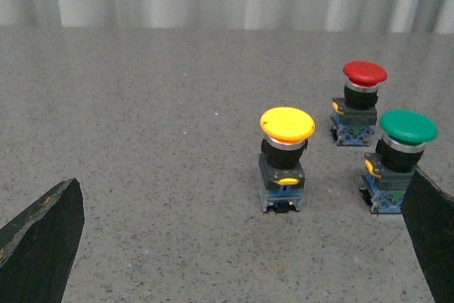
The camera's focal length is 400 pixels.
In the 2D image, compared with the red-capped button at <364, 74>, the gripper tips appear lower.
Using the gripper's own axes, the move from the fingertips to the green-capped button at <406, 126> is 0.137 m right, 0.082 m down and 0.155 m forward.
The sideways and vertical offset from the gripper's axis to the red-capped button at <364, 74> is 0.138 m right and 0.082 m down.
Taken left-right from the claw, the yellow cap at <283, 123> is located 0.050 m right.
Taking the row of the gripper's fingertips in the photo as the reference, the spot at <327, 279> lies below it.
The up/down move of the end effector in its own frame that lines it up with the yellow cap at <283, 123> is 0.080 m down.
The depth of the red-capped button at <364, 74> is 0.351 m.
